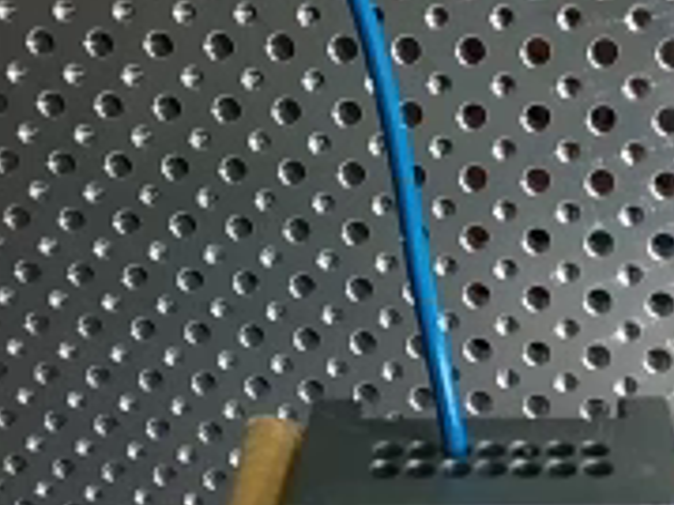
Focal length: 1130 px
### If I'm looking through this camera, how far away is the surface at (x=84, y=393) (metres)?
0.428

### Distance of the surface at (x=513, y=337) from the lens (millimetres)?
371

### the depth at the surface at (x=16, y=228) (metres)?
0.411

